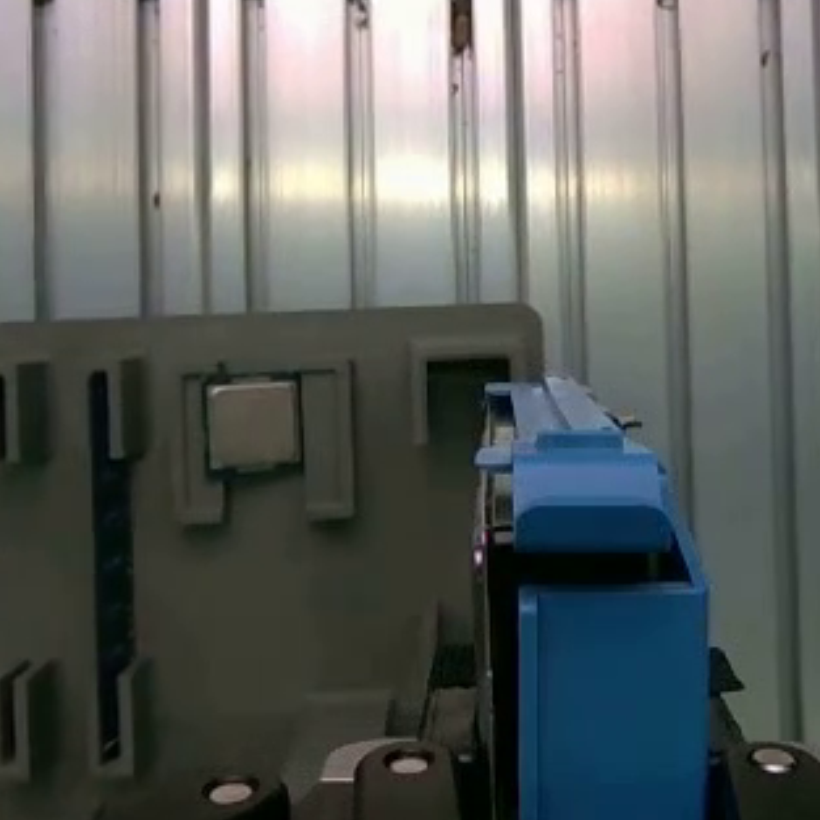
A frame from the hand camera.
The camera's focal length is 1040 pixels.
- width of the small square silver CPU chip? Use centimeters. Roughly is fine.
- about 3 cm
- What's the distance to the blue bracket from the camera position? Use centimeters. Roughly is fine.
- about 11 cm
